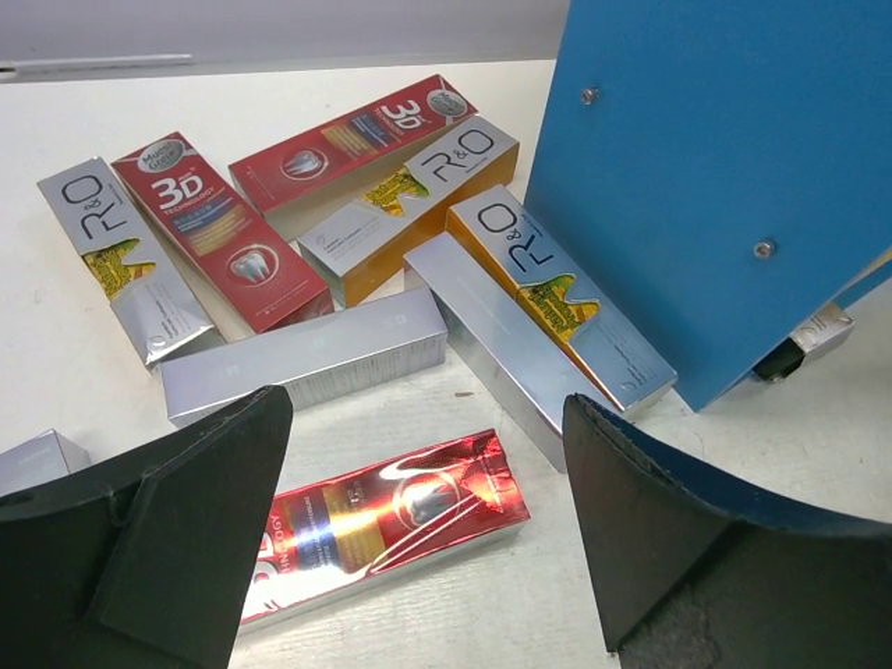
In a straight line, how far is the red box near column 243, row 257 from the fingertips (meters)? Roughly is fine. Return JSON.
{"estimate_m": 0.26}
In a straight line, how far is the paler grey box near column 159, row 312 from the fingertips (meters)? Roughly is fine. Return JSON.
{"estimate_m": 0.25}
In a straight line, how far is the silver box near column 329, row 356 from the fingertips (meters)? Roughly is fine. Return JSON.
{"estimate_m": 0.19}
